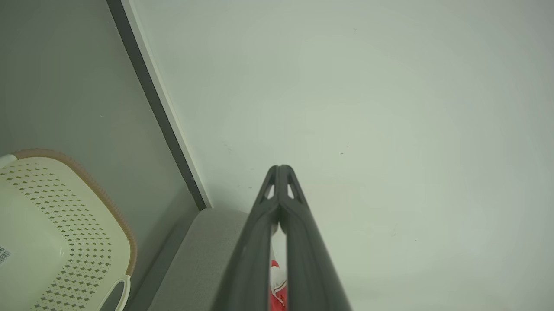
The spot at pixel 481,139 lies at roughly 50.6 centimeters from the camera.
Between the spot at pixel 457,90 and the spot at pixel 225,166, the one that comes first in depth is the spot at pixel 457,90.
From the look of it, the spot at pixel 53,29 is 37.0 centimeters from the camera.
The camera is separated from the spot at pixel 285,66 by 51.5 centimeters.
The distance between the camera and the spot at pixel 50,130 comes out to 37.8 centimeters.
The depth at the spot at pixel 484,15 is 38.4 centimeters.
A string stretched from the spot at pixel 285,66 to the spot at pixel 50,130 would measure 50.8 centimeters.
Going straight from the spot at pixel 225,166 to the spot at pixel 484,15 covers 73.9 centimeters.
